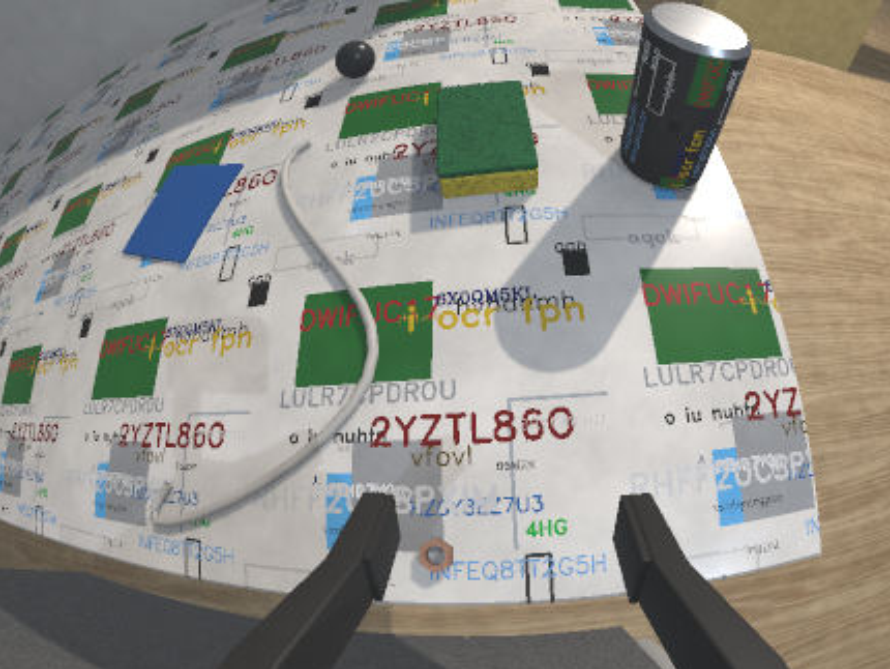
How far must the fingertips go to be at the nut?
=> 0.117m
Along the gripper's own up/down axis, how far is the tile located at (181,212) from the gripper's pointing line?
=> up by 0.101m
What lateral offset separates the tile located at (181,212) from the gripper's fingertips?
=> left by 0.295m
Approach-axis distance from fingertips to the ball, please.
=> 0.310m
How much should the hand move in the plane normal to the approach direction to point right at the sponge located at (485,139)?
=> left by 0.016m and up by 0.128m
